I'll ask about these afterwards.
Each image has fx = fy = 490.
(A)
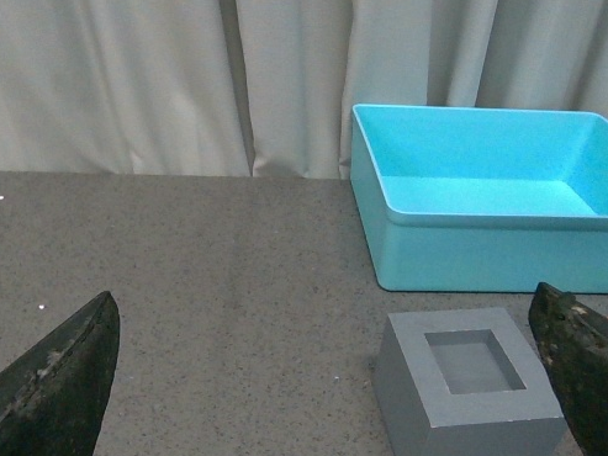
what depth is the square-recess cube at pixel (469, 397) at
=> 12.1 inches.
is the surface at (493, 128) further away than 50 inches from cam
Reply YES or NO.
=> NO.
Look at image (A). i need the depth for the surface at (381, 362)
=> 14.9 inches.
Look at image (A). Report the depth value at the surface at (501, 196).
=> 26.4 inches.
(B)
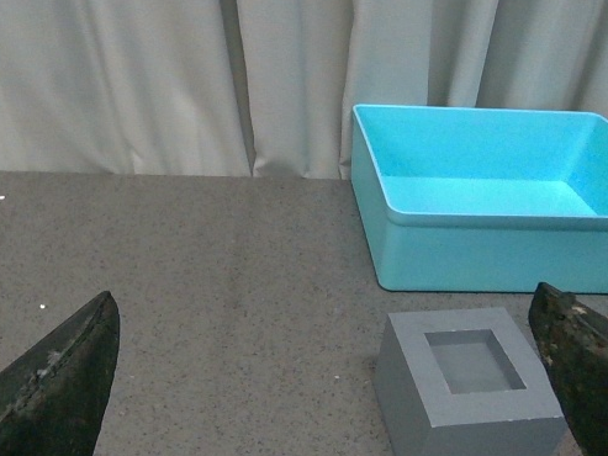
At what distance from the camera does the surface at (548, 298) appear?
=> 3.8 inches.
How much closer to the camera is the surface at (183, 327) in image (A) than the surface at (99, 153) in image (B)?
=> 7.5 inches.
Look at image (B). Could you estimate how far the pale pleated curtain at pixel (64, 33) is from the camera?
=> 21.5 inches.
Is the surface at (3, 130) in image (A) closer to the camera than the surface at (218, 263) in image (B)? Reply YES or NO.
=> NO.
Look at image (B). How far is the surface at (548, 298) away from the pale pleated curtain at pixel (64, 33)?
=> 23.8 inches.
